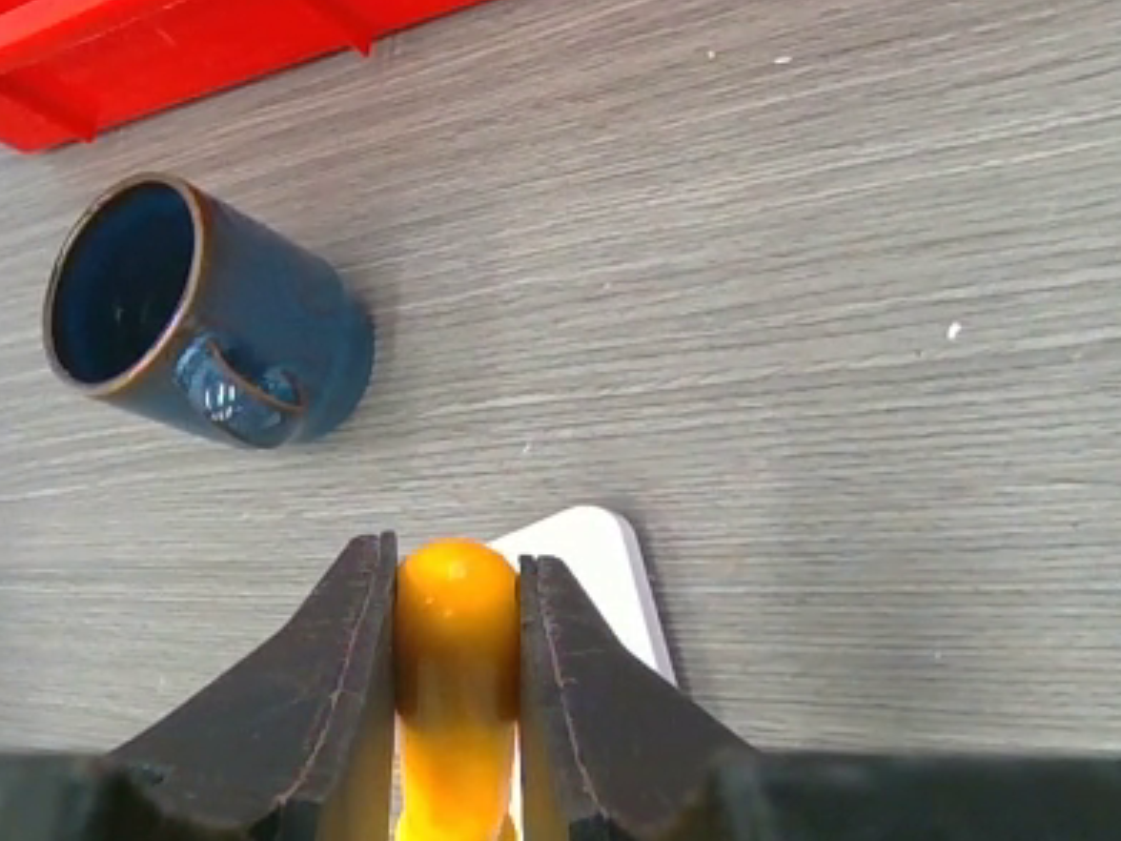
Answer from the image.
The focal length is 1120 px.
What depth would a depth sensor at the camera report for the screwdriver? Report lengths in centimetres.
Answer:
13.1
Width across the blue mug, please. Report lengths in centimetres.
Answer:
5.9
How far away from the viewer does the blue mug sit? Report lengths in centimetres.
Answer:
28.1
The blue mug length? Report lengths in centimetres.
Answer:
9.5
